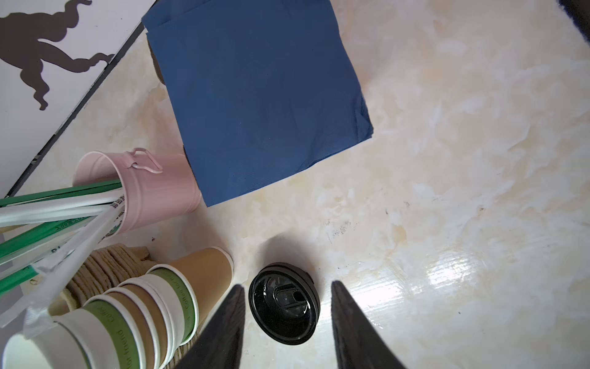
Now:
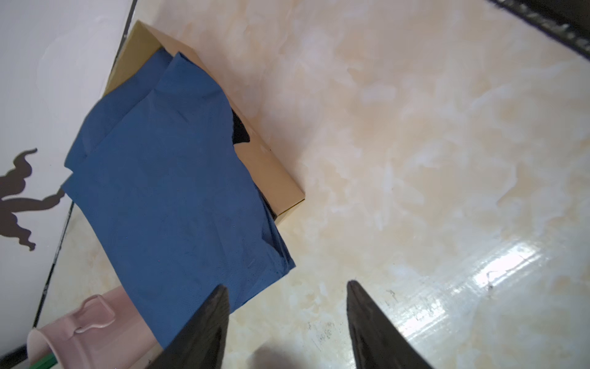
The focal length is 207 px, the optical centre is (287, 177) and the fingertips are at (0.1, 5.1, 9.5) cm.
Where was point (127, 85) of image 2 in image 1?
out of view
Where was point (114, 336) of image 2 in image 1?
[160, 185]
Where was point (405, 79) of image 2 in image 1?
[476, 41]
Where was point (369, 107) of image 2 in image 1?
[440, 56]
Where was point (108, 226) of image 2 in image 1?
[184, 85]
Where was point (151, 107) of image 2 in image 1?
out of view
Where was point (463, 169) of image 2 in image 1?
[493, 120]
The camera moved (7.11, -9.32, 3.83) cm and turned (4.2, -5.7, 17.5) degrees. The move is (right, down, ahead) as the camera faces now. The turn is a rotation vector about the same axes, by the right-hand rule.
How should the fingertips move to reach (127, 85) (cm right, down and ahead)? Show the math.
Match in image 1: out of view, so can't triangulate
Depth ≈ 21.6 cm
Right of the camera ≈ -16.8 cm
Down from the camera ≈ -9.0 cm
Offset = (right, down, depth) - fingertips = (-16.8, -9.0, 21.6) - (0.1, 5.1, 9.5) = (-16.9, -14.1, 12.1) cm
Is that point where the fingertips would close? no
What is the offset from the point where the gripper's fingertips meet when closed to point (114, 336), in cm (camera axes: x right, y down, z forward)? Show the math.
Match in image 1: (160, 185)
Lens distortion: small, but non-square pixels can throw off triangulation
Depth ≈ 22.7 cm
Right of the camera ≈ -19.0 cm
Down from the camera ≈ 16.4 cm
Offset = (right, down, depth) - fingertips = (-19.0, 16.4, 22.7) - (0.1, 5.1, 9.5) = (-19.1, 11.3, 13.2) cm
Is that point where the fingertips would close? no
